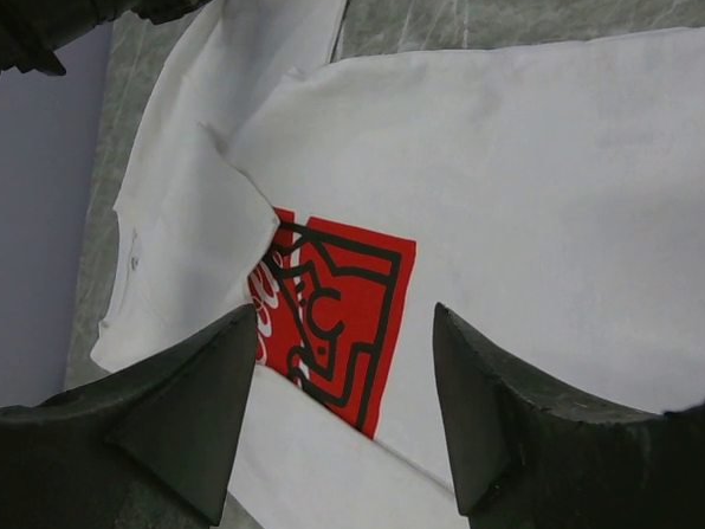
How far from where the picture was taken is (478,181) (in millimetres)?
276

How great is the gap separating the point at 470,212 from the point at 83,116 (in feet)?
2.145

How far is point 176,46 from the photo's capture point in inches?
20.56

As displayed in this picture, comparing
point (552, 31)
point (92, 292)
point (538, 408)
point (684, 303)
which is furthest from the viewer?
point (92, 292)

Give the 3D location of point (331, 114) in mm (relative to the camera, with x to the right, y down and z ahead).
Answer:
(-16, -116, 359)

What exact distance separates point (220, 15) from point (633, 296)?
457mm

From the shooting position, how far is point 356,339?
0.329m

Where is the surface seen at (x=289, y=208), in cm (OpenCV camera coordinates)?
(-5.2, -4.6, 38.3)

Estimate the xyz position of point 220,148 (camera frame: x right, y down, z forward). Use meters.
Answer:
(-0.129, -0.114, 0.456)

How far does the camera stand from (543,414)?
64 mm

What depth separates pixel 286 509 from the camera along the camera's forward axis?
364mm

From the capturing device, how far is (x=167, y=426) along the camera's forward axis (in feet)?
0.270

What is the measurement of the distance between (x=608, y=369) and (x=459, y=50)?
20.5 centimetres

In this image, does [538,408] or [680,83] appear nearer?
[538,408]

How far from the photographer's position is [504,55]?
27.0 cm

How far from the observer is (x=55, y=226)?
68.8 cm

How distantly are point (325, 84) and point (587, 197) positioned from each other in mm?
220

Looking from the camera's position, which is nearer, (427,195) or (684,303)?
(684,303)

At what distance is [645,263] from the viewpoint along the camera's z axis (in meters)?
0.217

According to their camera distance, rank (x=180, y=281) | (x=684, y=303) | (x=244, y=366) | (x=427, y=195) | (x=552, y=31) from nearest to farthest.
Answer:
(x=244, y=366) → (x=684, y=303) → (x=552, y=31) → (x=427, y=195) → (x=180, y=281)

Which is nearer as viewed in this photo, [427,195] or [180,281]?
[427,195]

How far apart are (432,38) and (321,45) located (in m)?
0.107

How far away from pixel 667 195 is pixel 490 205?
0.088 m
